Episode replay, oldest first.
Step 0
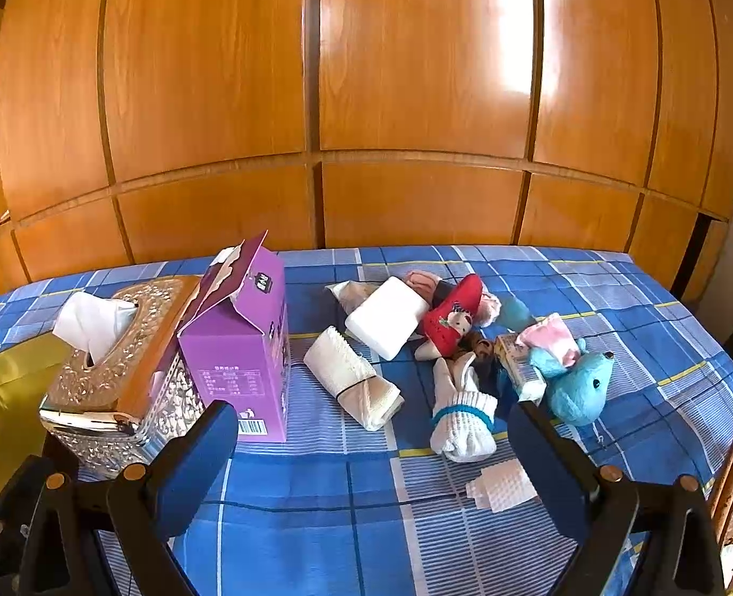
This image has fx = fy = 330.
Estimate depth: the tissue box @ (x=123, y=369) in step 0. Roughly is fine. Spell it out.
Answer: Seventeen centimetres.
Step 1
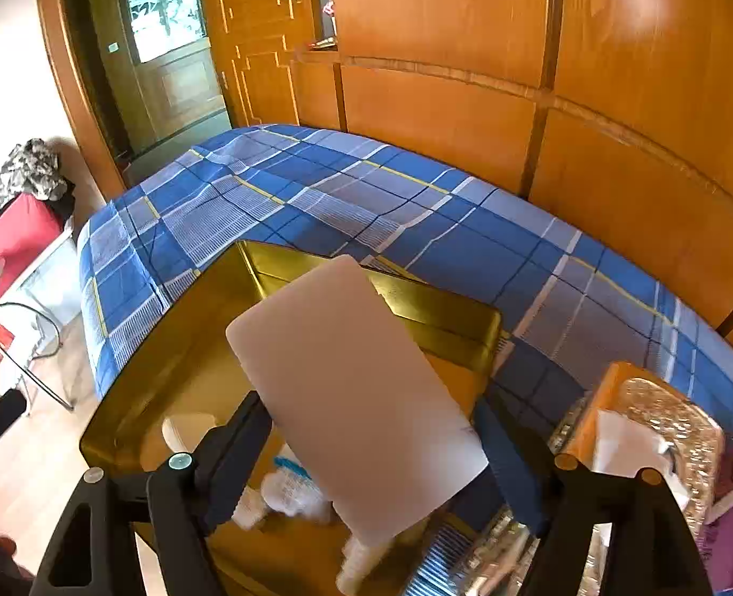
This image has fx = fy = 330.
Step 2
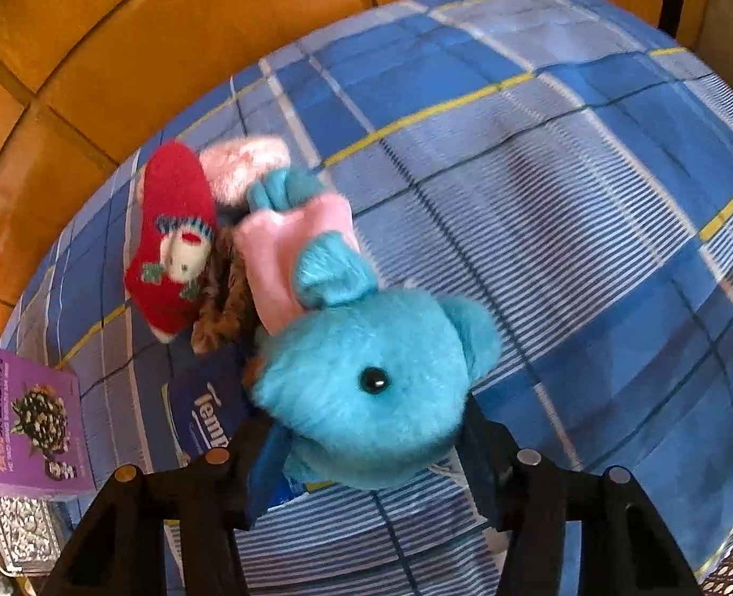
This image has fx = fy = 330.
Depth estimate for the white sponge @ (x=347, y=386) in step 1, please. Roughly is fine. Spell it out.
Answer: Eleven centimetres.
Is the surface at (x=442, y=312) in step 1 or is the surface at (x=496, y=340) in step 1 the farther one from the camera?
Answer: The surface at (x=442, y=312) in step 1.
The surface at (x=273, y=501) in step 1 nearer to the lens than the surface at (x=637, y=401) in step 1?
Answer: No.
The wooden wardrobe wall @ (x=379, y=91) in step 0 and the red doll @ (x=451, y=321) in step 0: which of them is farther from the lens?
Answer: The wooden wardrobe wall.
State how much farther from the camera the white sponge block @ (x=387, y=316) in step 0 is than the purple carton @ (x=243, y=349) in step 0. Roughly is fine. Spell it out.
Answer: Thirteen centimetres.
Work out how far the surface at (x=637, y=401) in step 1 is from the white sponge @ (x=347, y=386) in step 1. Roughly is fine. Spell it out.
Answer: Sixteen centimetres.
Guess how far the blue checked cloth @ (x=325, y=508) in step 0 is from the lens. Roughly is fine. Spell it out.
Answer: Twenty centimetres.
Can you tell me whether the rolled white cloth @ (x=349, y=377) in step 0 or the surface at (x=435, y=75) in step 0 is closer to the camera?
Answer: The rolled white cloth @ (x=349, y=377) in step 0.
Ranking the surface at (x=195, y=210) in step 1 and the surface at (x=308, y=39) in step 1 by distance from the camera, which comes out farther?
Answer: The surface at (x=308, y=39) in step 1.
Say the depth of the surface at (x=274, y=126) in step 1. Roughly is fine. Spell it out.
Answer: Sixty-eight centimetres.
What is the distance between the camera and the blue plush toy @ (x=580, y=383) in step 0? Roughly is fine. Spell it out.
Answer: Twenty-three centimetres.
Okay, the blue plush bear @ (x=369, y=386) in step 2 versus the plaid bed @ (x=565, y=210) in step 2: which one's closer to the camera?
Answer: The blue plush bear.
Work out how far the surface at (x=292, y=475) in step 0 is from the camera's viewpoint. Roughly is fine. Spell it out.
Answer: Twenty-two centimetres.
